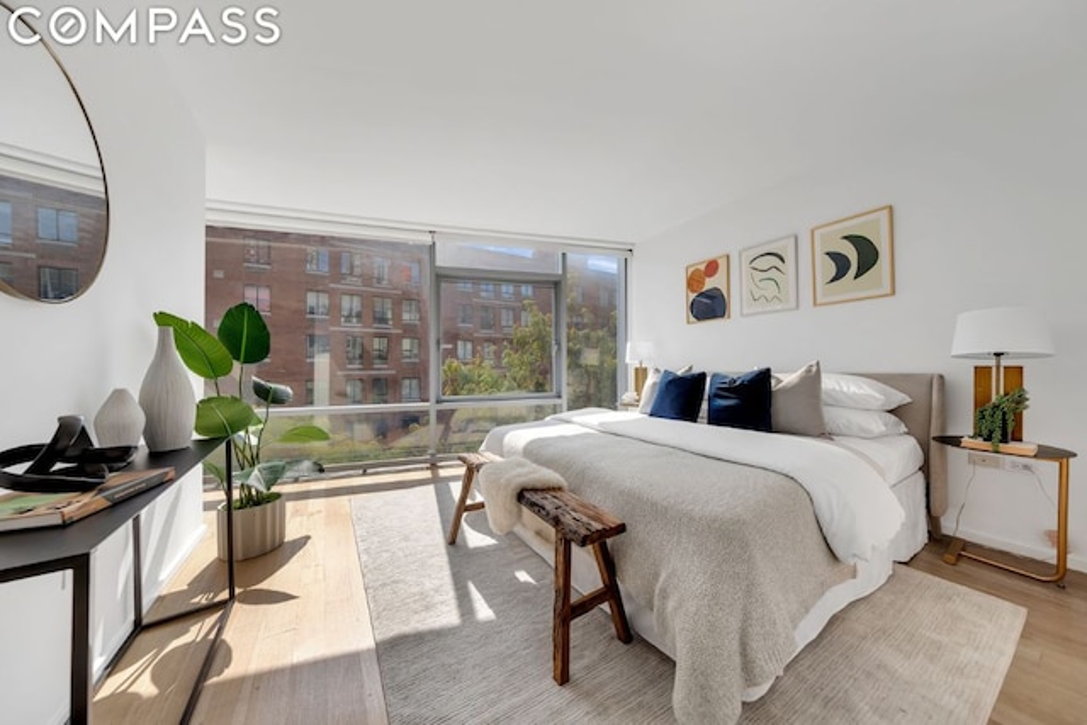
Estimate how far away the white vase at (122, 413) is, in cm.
134.5
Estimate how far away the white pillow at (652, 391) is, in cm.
338.9
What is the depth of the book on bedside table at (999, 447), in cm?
199.4
